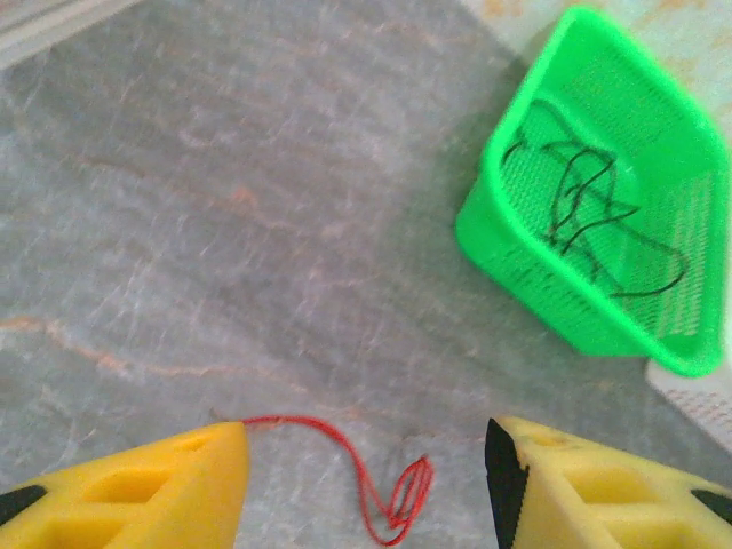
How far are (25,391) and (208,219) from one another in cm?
15.1

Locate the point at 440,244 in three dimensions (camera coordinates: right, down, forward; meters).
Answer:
(0.073, -0.029, 0.410)

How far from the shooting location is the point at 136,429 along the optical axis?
0.856ft

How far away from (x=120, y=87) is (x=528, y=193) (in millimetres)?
392

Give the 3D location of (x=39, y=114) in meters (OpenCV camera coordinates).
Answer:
(-0.217, -0.108, 0.301)

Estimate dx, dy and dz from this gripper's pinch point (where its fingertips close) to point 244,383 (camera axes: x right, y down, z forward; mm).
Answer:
(-78, 36, 202)

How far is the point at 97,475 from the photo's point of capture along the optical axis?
69 mm

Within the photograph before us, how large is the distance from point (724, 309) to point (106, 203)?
0.49m

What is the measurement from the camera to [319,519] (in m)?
0.28

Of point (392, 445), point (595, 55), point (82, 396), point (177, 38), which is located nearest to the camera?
point (82, 396)

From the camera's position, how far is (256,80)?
389mm

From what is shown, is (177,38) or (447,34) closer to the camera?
(177,38)

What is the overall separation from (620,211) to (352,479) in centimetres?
45.8

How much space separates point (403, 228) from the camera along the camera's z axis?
1.306 feet

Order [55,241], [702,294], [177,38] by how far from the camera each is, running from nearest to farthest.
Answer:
[55,241] < [177,38] < [702,294]

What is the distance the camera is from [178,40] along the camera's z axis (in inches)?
14.54

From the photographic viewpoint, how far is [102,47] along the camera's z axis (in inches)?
13.31

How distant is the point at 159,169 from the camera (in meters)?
0.32

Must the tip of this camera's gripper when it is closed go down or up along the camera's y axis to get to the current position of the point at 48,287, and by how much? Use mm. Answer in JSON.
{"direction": "up", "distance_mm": 27}

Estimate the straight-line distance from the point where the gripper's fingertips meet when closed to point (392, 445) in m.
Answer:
0.25

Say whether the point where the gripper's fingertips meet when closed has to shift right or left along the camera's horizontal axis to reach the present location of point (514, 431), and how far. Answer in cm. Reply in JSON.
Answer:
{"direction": "right", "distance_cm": 2.7}

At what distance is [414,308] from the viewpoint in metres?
0.37

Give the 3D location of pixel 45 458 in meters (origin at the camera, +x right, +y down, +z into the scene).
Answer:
(-0.169, 0.098, 0.239)

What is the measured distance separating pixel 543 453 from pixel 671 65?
0.62m

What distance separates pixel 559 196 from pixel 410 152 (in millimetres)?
188

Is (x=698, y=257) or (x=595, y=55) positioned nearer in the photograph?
(x=698, y=257)

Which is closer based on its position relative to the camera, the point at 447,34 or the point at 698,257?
the point at 698,257
